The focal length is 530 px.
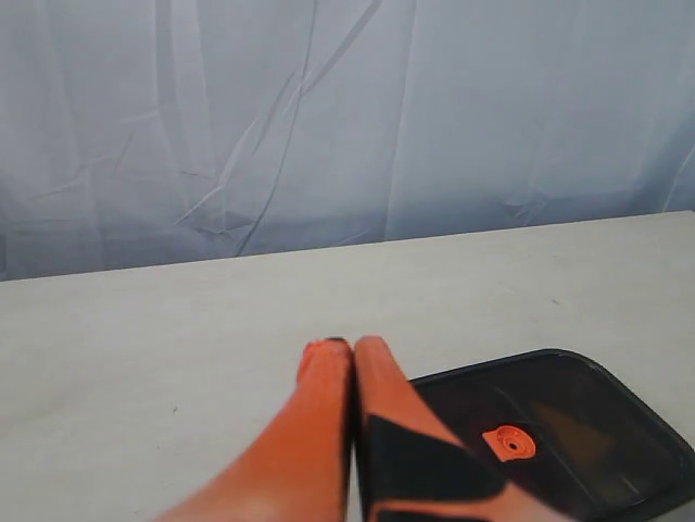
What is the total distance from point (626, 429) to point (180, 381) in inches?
14.87

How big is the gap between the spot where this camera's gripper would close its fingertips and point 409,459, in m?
0.05

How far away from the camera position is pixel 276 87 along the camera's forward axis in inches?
26.03

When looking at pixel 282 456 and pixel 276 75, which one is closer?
pixel 282 456

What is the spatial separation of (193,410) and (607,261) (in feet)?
2.03

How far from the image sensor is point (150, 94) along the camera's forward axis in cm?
61.8

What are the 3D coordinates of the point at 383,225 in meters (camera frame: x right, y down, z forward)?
(0.060, -0.017, 0.833)

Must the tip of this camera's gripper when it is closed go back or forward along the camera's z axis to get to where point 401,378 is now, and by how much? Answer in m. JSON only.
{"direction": "back", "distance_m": 0.025}

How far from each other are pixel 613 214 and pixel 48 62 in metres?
0.93

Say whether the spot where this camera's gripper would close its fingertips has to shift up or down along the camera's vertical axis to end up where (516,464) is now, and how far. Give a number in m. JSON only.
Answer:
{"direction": "down", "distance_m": 0.129}

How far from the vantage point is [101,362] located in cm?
50.1

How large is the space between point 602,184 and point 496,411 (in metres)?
0.67

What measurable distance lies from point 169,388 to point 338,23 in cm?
44.9

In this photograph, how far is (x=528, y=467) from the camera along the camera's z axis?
15.00 inches

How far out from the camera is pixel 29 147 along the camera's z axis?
1.985ft

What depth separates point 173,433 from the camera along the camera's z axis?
0.44 m

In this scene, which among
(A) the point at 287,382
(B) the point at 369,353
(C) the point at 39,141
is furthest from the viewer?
(C) the point at 39,141

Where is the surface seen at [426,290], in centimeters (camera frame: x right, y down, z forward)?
(10.1, 6.8, 66.9)

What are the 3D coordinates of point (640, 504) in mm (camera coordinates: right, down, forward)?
(203, 185, 372)

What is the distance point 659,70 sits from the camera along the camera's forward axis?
2.794 feet

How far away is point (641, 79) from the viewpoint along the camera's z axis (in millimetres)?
850

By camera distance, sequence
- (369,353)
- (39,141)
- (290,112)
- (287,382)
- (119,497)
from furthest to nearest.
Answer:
(290,112) → (39,141) → (287,382) → (119,497) → (369,353)

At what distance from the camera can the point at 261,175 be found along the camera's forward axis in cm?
71.8

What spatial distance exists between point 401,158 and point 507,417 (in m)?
0.44

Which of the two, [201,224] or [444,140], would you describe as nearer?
[201,224]

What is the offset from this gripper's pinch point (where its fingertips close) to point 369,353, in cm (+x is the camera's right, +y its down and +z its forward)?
(0.3, -0.9, -1.4)

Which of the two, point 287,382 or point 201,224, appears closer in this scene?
point 287,382
